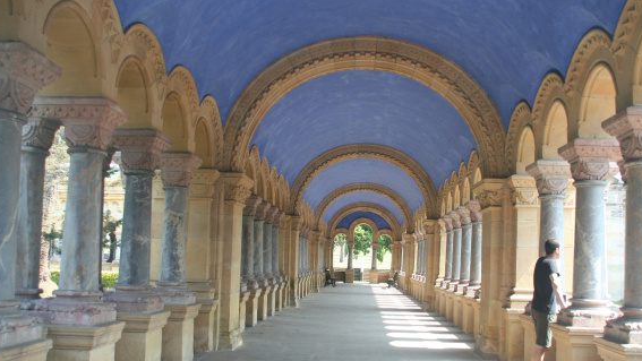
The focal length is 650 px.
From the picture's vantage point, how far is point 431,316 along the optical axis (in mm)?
18489

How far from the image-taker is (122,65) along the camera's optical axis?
23.4 feet

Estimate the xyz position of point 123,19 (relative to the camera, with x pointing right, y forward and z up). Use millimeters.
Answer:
(-2119, 7031, 1729)

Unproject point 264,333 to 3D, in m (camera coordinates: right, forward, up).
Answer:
(-1.17, 13.47, -3.17)

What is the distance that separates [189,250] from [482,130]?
5.44 metres

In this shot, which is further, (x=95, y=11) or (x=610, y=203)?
(x=610, y=203)

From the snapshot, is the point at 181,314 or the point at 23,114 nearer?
the point at 23,114

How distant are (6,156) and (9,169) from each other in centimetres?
9

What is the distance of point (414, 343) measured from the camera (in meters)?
12.2

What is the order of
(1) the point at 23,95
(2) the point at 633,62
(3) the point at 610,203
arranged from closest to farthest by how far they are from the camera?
(1) the point at 23,95 → (2) the point at 633,62 → (3) the point at 610,203

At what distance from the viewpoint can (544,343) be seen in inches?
280

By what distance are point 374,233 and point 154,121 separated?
40.9 meters

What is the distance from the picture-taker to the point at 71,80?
6.56 meters

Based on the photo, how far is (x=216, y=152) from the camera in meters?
11.3

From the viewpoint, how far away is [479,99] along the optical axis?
37.6 ft

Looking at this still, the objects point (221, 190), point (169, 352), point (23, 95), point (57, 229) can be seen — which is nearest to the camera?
point (23, 95)

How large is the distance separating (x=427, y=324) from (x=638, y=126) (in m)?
10.8

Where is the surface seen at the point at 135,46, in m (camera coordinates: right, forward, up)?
(-2.11, 7.42, 1.52)

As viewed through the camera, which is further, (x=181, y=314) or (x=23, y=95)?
(x=181, y=314)

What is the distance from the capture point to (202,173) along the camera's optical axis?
10954 millimetres

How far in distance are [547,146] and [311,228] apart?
2184cm

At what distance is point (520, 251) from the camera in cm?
1001

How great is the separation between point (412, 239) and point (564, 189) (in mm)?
21586
